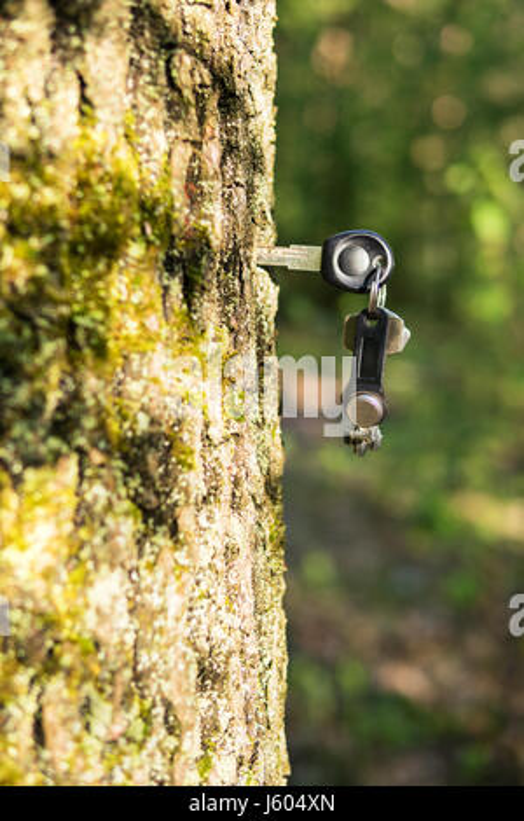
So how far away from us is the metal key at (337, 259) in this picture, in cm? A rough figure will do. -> 58 cm
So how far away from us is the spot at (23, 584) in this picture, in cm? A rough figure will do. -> 49 cm
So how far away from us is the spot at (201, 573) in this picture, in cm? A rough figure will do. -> 54 cm
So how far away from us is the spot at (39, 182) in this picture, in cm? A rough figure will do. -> 49 cm
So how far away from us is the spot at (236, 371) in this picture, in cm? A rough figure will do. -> 57 cm
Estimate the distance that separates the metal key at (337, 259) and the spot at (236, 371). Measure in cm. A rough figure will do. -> 8 cm
